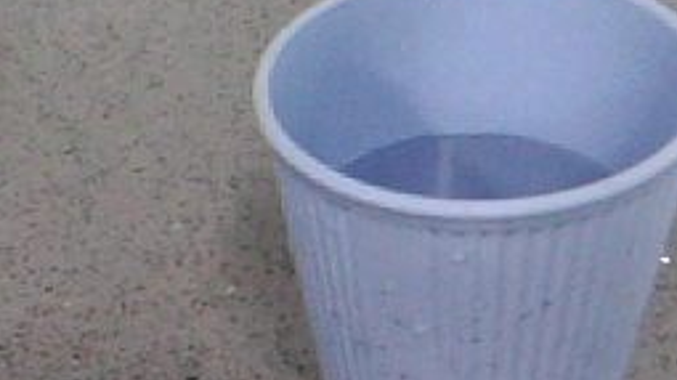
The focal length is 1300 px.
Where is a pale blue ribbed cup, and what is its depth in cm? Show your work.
Location: (476, 320)
Opposite edges: (278, 175), (645, 301)
Apparent size = √((645 - 278)² + (301 - 175)²) = 388 px
Physical size ≈ 7.2 cm
Depth = focal length × physical size / apparent size = 1300 × 7.2 / 388 = 24.1 cm
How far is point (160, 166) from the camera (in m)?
0.412
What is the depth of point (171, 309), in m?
0.361
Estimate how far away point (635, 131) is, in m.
0.254
